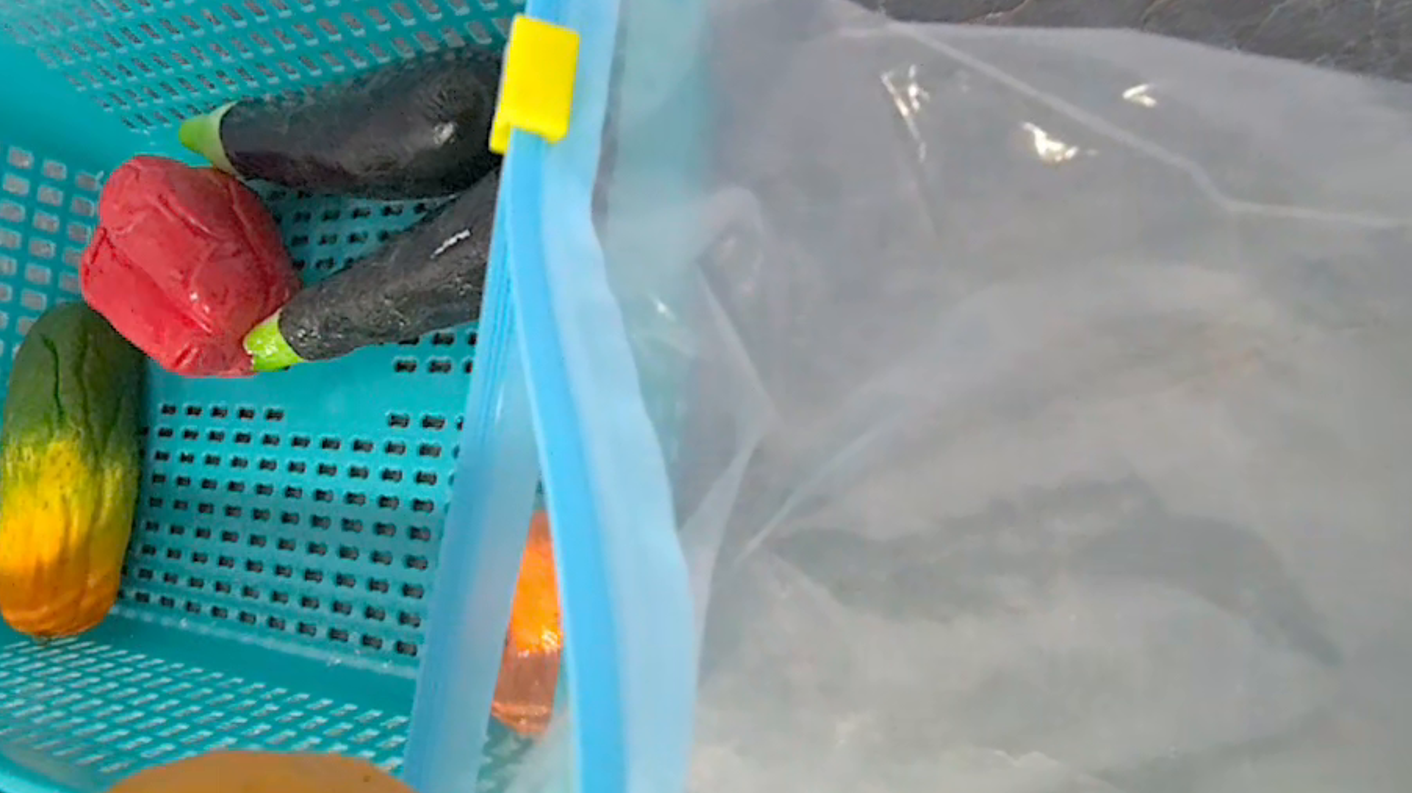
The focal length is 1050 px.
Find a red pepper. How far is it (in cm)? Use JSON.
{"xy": [191, 276], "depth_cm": 36.3}
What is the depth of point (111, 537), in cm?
40.9
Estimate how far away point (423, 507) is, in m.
0.36
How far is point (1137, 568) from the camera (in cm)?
25.0
